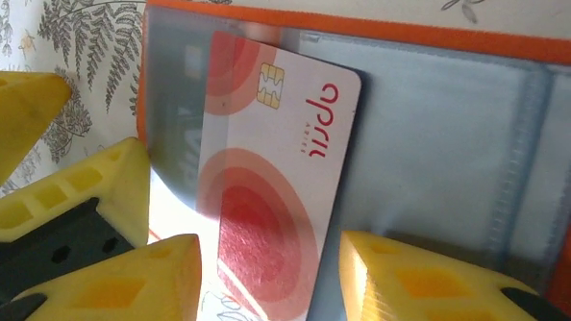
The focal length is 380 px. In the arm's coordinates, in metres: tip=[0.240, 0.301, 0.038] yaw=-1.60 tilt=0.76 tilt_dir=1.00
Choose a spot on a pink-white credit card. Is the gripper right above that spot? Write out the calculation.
Pink-white credit card: at (279, 114)
Going straight down, the gripper lands at: (311, 226)
Offset right in the image ≈ -0.009 m
Offset up in the image ≈ 0.032 m
Image right, in the arm's axes = (cos(yaw), sin(yaw)) = (cos(-1.60), sin(-1.60)) = (-0.029, -1.000)
Image up, in the arm's axes = (-sin(yaw), cos(yaw)) = (1.000, -0.029)
Move = offset right × image right + offset up × image up = -0.009 × (-0.029, -1.000) + 0.032 × (1.000, -0.029) = (0.032, 0.008) m
Goal = tip + move = (0.240, 0.301) + (0.032, 0.008) = (0.272, 0.309) m
Length of the move = √(0.032² + 0.008²) = 0.033 m
Lined up (within 0.02 m)? 0.033 ≥ 0.02, so no
